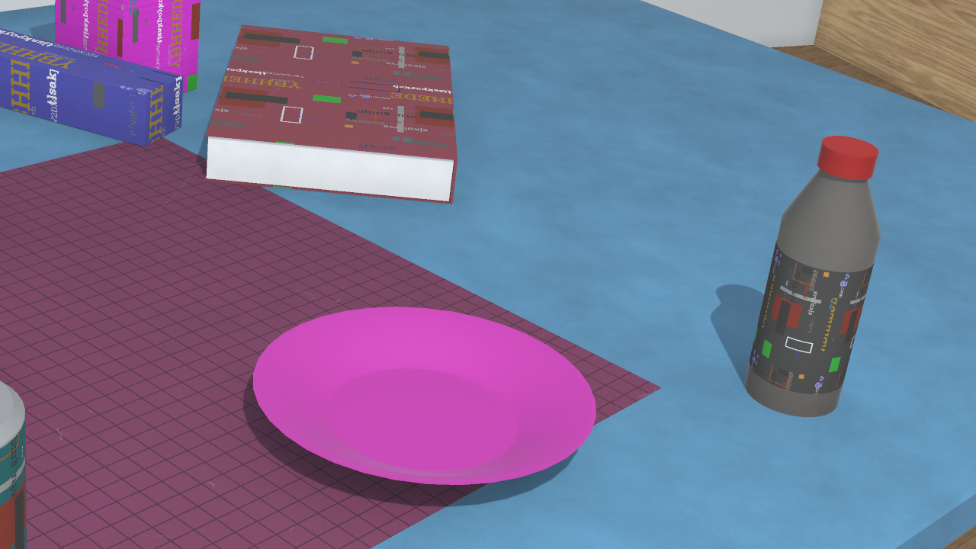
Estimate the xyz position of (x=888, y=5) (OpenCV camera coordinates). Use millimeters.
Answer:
(1031, -692, 3977)

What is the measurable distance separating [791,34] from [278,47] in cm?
316.0

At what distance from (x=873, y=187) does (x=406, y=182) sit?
1.249 ft

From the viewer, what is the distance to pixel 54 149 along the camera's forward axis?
1069mm

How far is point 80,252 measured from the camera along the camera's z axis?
932mm

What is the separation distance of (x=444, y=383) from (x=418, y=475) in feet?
0.34

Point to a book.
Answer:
(335, 116)

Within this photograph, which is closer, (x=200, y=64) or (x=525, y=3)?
(x=200, y=64)

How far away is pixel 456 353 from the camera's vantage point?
0.86 metres

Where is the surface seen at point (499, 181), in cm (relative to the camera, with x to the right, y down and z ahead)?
(0.9, -6.7, 111.4)

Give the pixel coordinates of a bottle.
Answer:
(817,284)

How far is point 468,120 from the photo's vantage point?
1.22 metres

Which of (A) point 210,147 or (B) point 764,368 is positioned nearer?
(B) point 764,368

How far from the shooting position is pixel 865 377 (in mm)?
912

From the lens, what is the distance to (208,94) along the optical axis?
47.26 inches

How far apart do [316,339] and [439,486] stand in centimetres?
12.7

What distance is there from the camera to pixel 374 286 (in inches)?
36.98

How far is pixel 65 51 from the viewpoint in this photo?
112.9 centimetres

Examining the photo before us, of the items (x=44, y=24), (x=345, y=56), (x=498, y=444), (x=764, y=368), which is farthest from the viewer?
(x=44, y=24)
